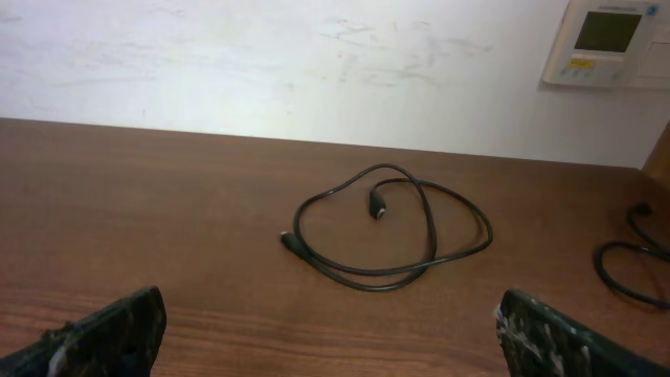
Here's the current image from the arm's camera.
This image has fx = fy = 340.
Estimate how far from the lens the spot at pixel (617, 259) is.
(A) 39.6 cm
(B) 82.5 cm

(A) 39.6 cm

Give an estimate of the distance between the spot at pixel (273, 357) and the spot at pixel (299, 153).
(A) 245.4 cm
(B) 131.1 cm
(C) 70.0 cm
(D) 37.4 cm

(D) 37.4 cm

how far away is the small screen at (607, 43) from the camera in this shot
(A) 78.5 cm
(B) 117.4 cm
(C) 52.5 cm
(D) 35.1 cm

(C) 52.5 cm

